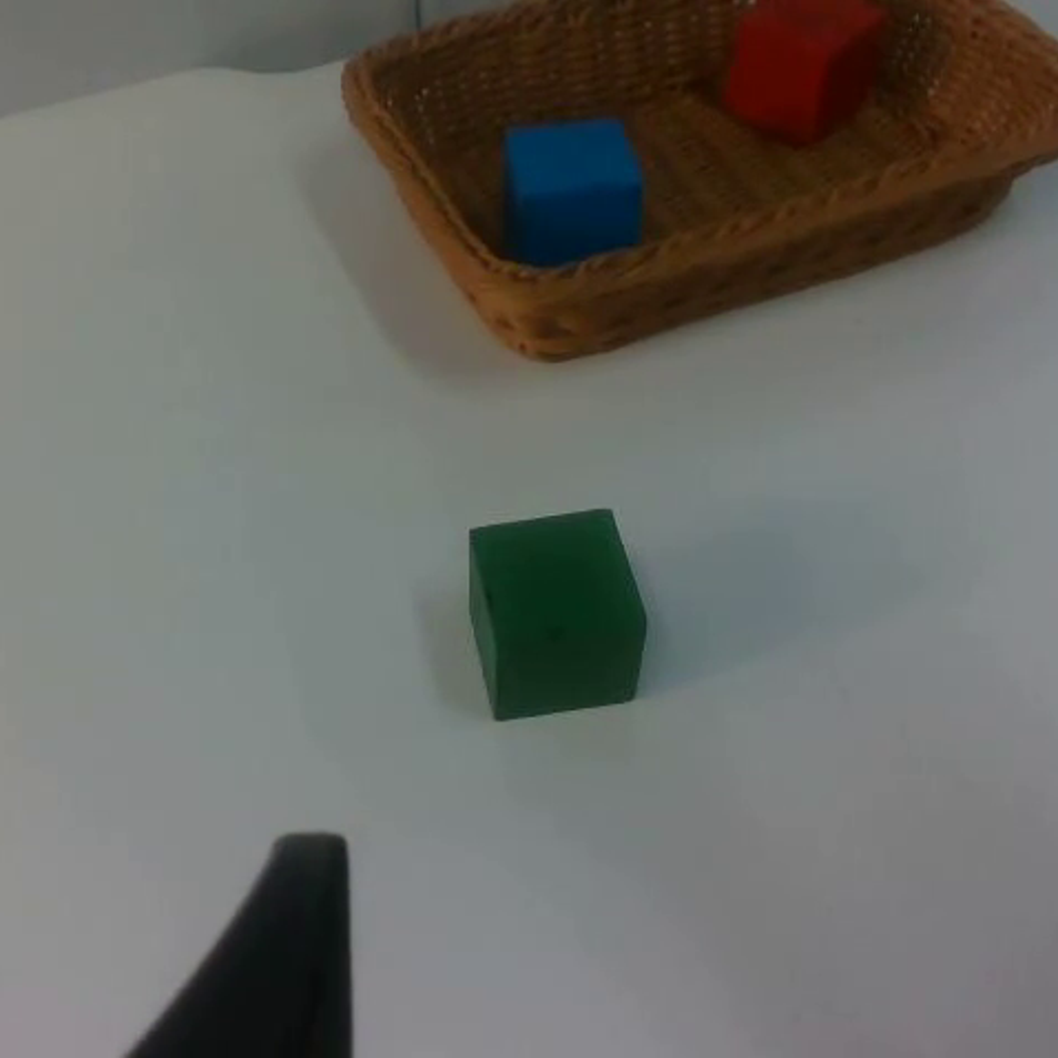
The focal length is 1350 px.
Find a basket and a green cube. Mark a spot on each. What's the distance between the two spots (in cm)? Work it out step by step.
Basket: at (665, 282), depth ≈ 52.4 cm
Green cube: at (554, 614), depth ≈ 43.1 cm
Gap in the image plane ≈ 13.5 cm
Depth gap = 52.4 − 43.1 = 9.3 cm
Distance = √(gap in the image plane² + depth gap²) = √(13.5² + 9.3²) = 16.4 cm
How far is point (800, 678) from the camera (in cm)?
46.8
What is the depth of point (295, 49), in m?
0.752
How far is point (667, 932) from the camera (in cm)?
41.2
